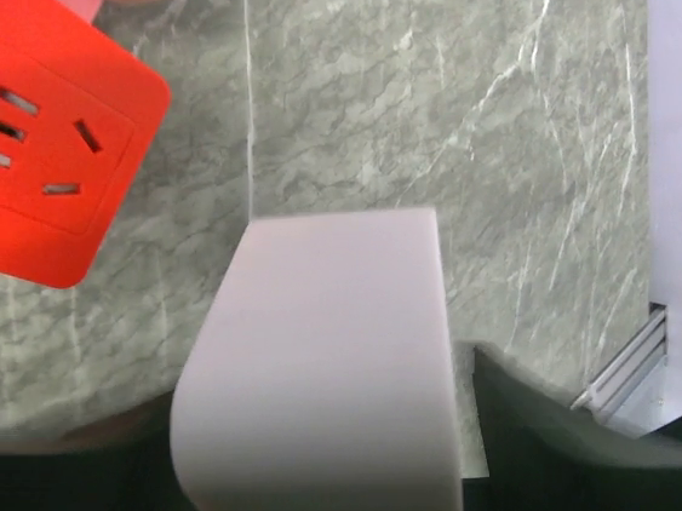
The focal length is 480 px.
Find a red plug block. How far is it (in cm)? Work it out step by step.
Pixel: (81, 104)
Edge pixels: (85, 22), (85, 274)
Size in the image = 274 − 22 = 252 px
True size ≈ 5.7 cm
Depth = focal length × true size ÷ size in the image = 480 × 5.7 ÷ 252 = 10.9 cm
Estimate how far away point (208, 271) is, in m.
0.221
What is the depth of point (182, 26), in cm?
19.3
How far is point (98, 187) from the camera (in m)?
0.113
